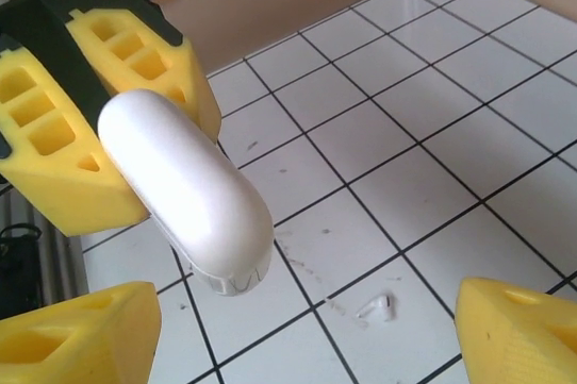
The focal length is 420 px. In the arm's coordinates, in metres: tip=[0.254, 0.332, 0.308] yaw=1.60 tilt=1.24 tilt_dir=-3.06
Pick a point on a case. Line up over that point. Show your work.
Case: pixel (186, 192)
Where the gripper would land: below the picture
Offset right in the picture ≈ -0.023 m
Offset up in the picture ≈ 0.017 m
Picture right, in the arm's axes = (cos(yaw), sin(yaw)) = (cos(1.60), sin(1.60)) = (-0.029, 1.000)
Picture up, in the arm's axes = (-sin(yaw), cos(yaw)) = (-1.000, -0.029)
Move = offset right × picture right + offset up × picture up = -0.023 × (-0.029, 1.000) + 0.017 × (-1.000, -0.029) = (-0.016, -0.023) m
Target = tip + move = (0.254, 0.332) + (-0.016, -0.023) = (0.238, 0.309) m
Distance to move = √((-0.016)² + (-0.023)²) = 0.028 m
Lined up already (within 0.02 m)? 0.028 ≥ 0.02, so no
